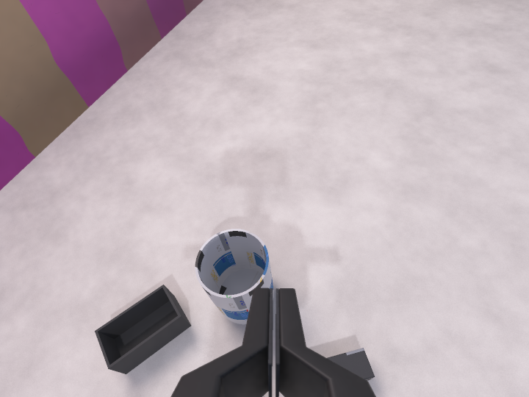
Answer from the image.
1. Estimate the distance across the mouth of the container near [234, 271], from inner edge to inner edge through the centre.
About 56 millimeters.
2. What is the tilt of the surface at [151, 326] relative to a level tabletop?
About 0°.
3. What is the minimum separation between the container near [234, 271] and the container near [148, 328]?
About 30 millimeters.
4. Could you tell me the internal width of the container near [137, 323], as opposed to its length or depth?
About 33 millimeters.
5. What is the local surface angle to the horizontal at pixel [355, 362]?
About 0°.
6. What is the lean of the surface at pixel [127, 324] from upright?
About 1°.
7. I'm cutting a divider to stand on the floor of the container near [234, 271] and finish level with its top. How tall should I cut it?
About 76 millimeters.
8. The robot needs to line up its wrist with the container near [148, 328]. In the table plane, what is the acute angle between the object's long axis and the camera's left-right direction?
About 37°.
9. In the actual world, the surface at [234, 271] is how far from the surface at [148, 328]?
About 97 millimeters.
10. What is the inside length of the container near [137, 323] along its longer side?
About 63 millimeters.
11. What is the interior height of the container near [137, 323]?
About 30 millimeters.
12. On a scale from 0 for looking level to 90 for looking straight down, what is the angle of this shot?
About 53°.
